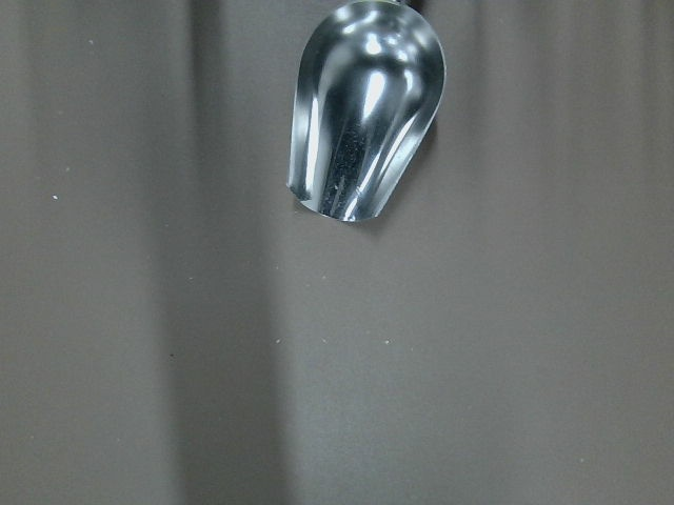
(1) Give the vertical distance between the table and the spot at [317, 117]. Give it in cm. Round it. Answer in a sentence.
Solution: Its height is 2 cm.
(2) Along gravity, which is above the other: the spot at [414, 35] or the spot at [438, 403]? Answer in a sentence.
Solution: The spot at [414, 35] is higher.
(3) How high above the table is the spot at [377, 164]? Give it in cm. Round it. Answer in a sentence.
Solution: It's 2 cm up.
